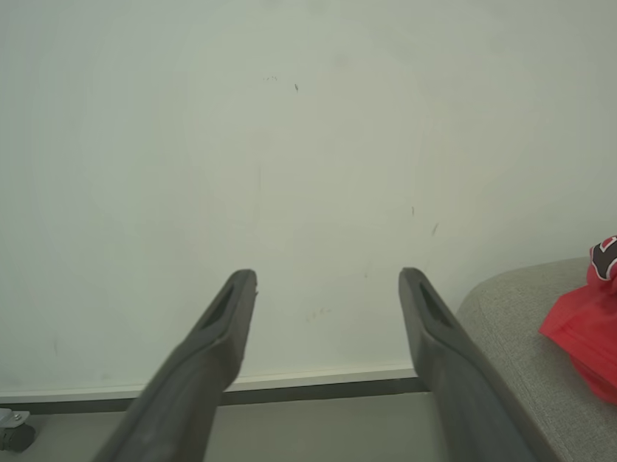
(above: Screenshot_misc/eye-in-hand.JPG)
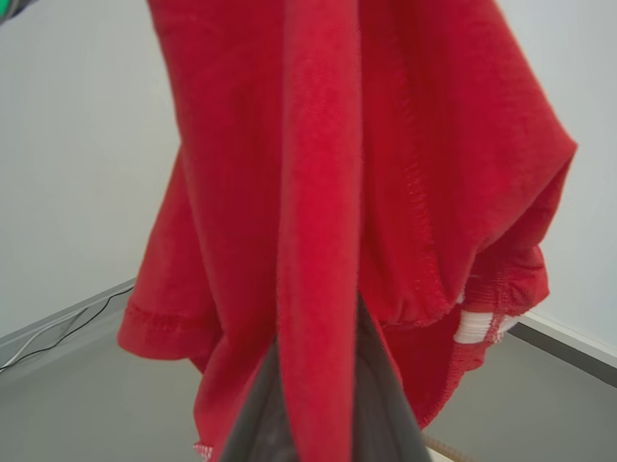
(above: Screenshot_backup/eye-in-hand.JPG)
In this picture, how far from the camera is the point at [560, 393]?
Estimated at 54.9 cm.
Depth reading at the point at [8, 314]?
Looks like 74.6 cm.
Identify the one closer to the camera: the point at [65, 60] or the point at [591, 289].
That would be the point at [591, 289].
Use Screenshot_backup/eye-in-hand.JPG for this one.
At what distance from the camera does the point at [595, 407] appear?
It's roughly 51.2 cm from the lens.
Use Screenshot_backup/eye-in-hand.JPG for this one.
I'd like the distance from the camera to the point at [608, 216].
The depth is 46.9 cm.
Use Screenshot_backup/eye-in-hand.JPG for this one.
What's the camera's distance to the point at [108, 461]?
I'd say 57.3 cm.
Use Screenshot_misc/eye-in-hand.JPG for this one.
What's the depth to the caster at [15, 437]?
Approximately 72.1 cm.
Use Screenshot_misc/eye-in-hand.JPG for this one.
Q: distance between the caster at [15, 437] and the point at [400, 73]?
They're about 100.3 cm apart.
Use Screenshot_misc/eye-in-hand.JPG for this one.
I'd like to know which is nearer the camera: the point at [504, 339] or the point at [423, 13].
It looks like the point at [504, 339] is nearer.
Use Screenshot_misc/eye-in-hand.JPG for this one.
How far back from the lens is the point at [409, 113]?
It's about 51.5 cm away.
